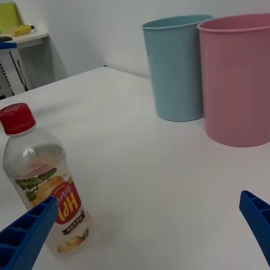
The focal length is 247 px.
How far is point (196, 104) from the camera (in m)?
0.586
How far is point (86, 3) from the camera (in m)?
1.071
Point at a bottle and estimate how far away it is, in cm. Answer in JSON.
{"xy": [44, 179], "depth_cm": 26.8}
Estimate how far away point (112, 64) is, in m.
1.117
